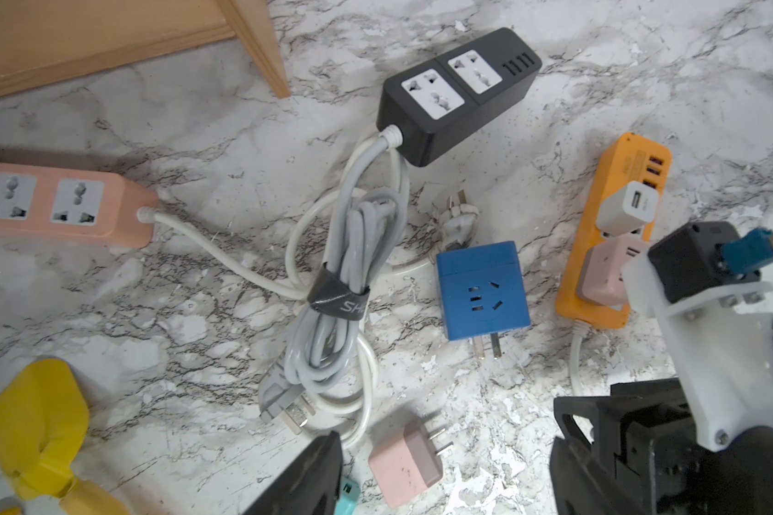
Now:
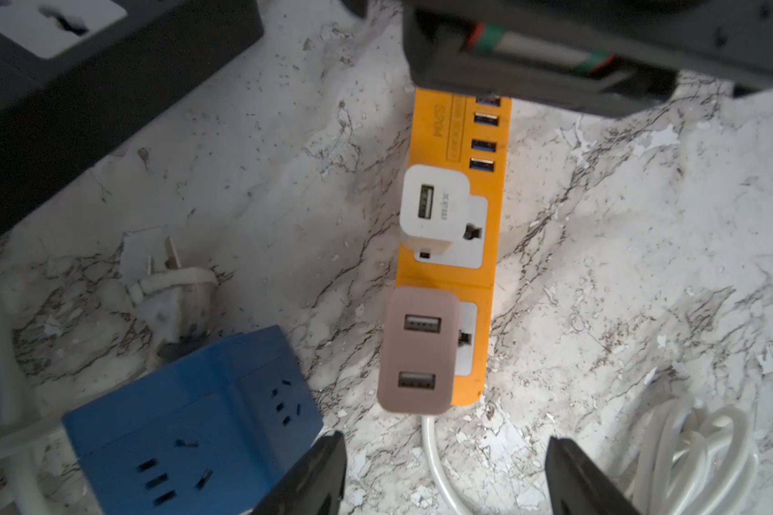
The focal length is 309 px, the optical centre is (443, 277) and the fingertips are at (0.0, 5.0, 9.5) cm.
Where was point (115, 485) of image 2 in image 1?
[455, 294]
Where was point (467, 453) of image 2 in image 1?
[592, 374]
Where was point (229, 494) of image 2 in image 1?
[508, 315]
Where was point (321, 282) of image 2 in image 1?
[525, 240]
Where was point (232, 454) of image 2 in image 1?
[513, 296]
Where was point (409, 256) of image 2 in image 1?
[596, 233]
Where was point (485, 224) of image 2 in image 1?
[643, 231]
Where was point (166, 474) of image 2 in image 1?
[480, 297]
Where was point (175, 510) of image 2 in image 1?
[481, 315]
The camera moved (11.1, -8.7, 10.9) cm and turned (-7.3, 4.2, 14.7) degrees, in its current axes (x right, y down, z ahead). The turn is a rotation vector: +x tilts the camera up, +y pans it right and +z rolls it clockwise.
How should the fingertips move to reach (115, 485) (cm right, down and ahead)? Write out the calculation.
Match in image 1: (455, 294)
Lens distortion: small
Corrected for the turn = (455, 294) rotated by (7.3, -4.2, -14.7) degrees = (431, 254)
Shift in x = 431 - 115 = 316 px
Pixels from centre = 431 - 443 = -12 px
Depth = (focal length * move right - pixels from centre * move ahead) / shift = (309 * 11.1 - (-12) * 10.9) / 316 = (3429.9 - (-130.8)) / 316 = 3560.7 / 316 = 11.3 cm
Right of the camera: about -12.0 cm
Down from the camera: about 7.2 cm
Offset = (right, down, depth) - fingertips = (-12.0, 7.2, 11.3) - (0.0, 5.0, 9.5) = (-12.0, 2.2, 1.8) cm
Between the fingers? no
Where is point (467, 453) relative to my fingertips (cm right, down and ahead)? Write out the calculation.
Match in image 1: (592, 374)
Lens distortion: small
Corrected for the turn = (592, 374) rotated by (7.3, -4.2, -14.7) degrees = (576, 295)
Shift in y = 295 - 453 = -158 px
Pixels from centre = 295 - 277 = 18 px
Depth = (focal length * move down - pixels from centre * move ahead) / shift = (309 * (-8.7) - 18 * 10.9) / (-158) = (-2688.3 - 196.2) / (-158) = -2884.5 / (-158) = 18.3 cm
Right of the camera: about 1.4 cm
Down from the camera: about 9.8 cm
Offset = (right, down, depth) - fingertips = (1.4, 9.8, 18.3) - (0.0, 5.0, 9.5) = (1.4, 4.8, 8.8) cm
Between the fingers? no
